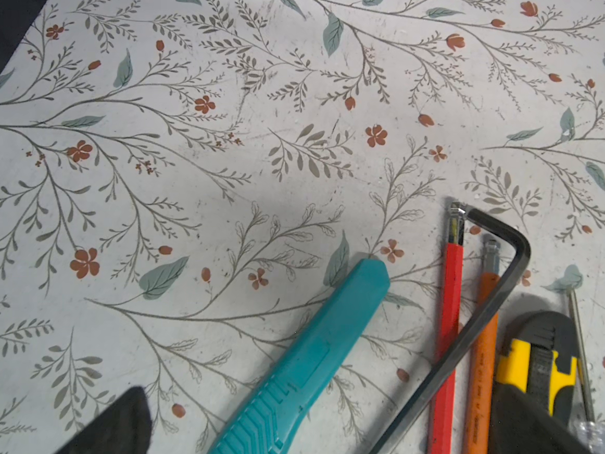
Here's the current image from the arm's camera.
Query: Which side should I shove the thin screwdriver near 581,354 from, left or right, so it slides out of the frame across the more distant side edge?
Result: Right
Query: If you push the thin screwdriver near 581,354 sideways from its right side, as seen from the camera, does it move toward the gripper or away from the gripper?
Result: Toward the gripper
